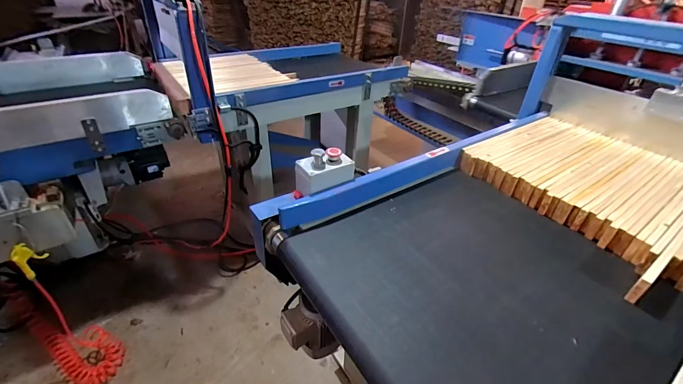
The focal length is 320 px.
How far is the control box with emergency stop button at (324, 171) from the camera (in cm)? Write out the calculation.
Endpoints: (295, 184), (354, 162)
Real span ≈ 15.4 cm
Apparent span = √((354 − 295)² + (184 − 162)²) = 63 px
Distance = focal length × real span ÷ apparent span = 320 × 15.4 ÷ 63 = 78.2 cm
